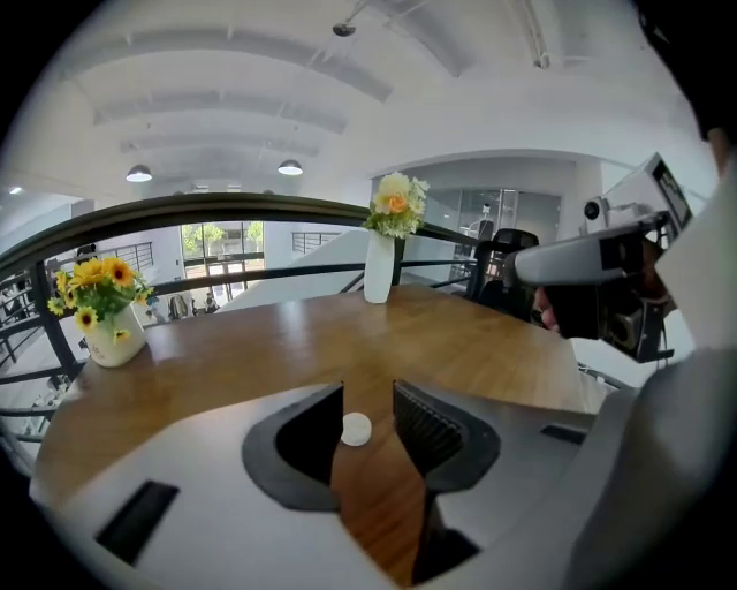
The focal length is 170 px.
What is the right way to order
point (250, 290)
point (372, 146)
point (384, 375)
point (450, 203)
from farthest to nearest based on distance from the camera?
point (450, 203), point (372, 146), point (250, 290), point (384, 375)

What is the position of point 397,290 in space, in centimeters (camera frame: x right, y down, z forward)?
(10.6, -1.8, 60.0)

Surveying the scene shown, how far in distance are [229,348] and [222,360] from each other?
0.03m

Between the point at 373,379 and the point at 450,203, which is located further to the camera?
the point at 450,203

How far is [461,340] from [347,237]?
2256 millimetres

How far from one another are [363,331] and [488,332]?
29.5 centimetres

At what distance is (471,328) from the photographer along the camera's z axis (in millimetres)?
367

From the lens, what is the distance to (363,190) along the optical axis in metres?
3.36

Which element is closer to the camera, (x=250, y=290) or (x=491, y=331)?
(x=491, y=331)

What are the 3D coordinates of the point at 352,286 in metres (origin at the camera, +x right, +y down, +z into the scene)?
(-0.216, -0.143, 2.527)

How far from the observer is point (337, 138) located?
3.44 metres

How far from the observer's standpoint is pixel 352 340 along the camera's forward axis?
0.976 ft

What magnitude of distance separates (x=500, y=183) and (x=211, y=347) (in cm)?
442.5

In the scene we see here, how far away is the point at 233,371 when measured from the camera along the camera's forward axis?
0.623 feet

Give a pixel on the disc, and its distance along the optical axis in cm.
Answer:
(357, 429), 13.9 cm

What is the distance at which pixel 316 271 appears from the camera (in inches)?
24.45

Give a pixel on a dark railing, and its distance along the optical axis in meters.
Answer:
[230,210], 0.362 meters

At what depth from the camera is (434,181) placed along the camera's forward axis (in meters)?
3.59

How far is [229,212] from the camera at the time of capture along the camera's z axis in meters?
0.36
